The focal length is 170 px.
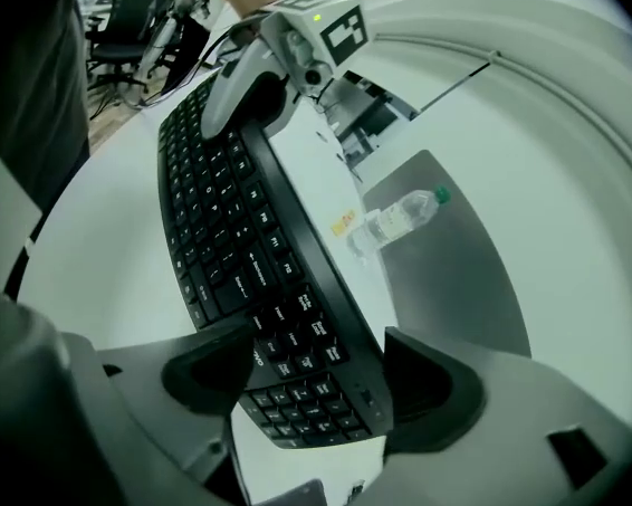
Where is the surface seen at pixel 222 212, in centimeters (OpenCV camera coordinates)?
(-7.3, -3.1, 12.1)

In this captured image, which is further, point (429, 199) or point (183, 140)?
point (429, 199)

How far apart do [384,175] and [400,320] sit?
737 millimetres

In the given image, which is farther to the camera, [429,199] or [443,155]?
[443,155]

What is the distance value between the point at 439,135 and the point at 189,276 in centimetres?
100.5

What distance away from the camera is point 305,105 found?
0.719 meters

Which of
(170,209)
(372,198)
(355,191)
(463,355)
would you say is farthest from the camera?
(355,191)

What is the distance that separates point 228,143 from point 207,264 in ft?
0.342

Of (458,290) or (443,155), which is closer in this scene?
(458,290)

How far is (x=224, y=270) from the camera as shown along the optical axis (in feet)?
0.394

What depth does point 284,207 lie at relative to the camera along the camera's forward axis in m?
0.110

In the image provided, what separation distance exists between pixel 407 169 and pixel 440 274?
0.288 m

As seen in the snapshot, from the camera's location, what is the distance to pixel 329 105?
0.833m

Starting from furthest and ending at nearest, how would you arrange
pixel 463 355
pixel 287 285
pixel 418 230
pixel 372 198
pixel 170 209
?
1. pixel 372 198
2. pixel 418 230
3. pixel 463 355
4. pixel 170 209
5. pixel 287 285

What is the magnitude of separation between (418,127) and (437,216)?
2.388 feet

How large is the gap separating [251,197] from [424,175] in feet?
1.389

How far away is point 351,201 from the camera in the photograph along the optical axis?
48.3 cm

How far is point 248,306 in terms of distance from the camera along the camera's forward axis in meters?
0.119

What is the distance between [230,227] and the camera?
0.119 m

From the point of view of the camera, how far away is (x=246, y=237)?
11.5 centimetres

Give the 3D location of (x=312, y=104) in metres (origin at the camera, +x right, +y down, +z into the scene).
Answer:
(-0.031, -0.907, 0.819)

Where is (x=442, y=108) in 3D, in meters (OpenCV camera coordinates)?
(0.648, -0.735, 0.560)

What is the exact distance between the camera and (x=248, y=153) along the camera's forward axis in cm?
11.5
